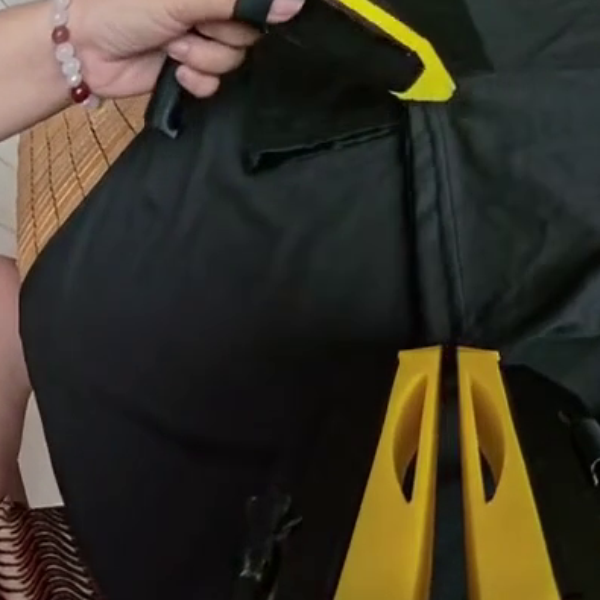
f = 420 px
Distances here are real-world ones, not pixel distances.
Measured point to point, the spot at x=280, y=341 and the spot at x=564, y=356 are 14.2 cm apart.
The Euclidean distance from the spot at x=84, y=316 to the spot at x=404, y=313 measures 26.4 cm.
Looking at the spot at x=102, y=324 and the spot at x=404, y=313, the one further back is the spot at x=102, y=324.
